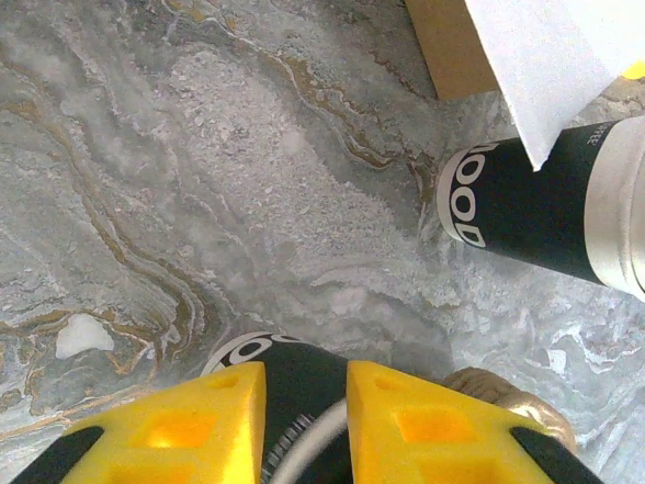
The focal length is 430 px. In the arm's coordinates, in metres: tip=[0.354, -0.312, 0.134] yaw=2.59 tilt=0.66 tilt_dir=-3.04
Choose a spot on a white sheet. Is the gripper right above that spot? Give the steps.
White sheet: pixel (557, 37)
Going straight down, the gripper lands at: (170, 289)
Gap right in the image: about 0.162 m
Gap up in the image: about 0.115 m
Image right, in the arm's axes = (cos(yaw), sin(yaw)) = (cos(2.59), sin(2.59)) = (-0.852, 0.524)
Image up, in the arm's axes = (-sin(yaw), cos(yaw)) = (-0.524, -0.852)
Move = gap right * image right + gap up * image up = 0.162 * (-0.852, 0.524) + 0.115 * (-0.524, -0.852) = (-0.198, -0.013) m
Target = tip + move = (0.354, -0.312) + (-0.198, -0.013) = (0.156, -0.325) m
Length of the move = sqrt((-0.198)^2 + (-0.013)^2) = 0.198 m
Lined up (within 0.02 m)? 0.198 >= 0.02, so no
